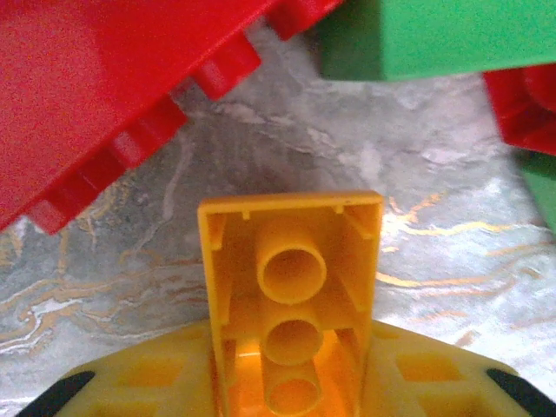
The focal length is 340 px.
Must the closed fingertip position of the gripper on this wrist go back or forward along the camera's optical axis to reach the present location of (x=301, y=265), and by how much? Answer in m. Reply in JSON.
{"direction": "back", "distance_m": 0.021}

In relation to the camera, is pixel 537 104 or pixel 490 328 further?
pixel 490 328

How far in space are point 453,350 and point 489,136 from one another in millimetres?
52

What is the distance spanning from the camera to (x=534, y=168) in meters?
0.08

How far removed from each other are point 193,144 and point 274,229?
2.6 centimetres

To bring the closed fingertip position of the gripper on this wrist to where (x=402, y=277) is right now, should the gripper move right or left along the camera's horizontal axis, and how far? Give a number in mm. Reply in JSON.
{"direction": "right", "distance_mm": 33}

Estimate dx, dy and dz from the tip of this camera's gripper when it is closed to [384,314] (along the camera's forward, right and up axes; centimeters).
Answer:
(0.7, 2.9, 0.4)

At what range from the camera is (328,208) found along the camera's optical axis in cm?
7.4

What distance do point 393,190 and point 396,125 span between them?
1.6cm

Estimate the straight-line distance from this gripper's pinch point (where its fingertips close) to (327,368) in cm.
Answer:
1.3

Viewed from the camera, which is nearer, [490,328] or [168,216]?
[168,216]

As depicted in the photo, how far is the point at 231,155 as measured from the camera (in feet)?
0.25

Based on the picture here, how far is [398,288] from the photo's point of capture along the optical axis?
0.10 meters

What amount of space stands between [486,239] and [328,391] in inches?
2.38

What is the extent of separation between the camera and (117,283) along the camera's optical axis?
0.08 metres

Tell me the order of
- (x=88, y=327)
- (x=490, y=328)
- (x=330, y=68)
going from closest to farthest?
(x=330, y=68)
(x=88, y=327)
(x=490, y=328)

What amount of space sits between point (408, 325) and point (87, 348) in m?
0.09

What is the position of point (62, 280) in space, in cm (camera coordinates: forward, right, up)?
(8.1, -5.3, -1.7)

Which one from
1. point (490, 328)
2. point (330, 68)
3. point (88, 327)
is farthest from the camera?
point (490, 328)

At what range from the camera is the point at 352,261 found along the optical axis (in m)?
0.07

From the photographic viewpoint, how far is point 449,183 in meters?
0.09

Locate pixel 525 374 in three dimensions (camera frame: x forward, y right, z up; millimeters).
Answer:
(119, 86, -59)

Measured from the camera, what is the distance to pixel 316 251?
0.06m

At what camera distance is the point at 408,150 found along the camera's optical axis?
0.08m

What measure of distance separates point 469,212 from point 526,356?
0.214 feet

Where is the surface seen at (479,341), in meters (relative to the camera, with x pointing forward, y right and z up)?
(0.110, 0.065, -0.043)
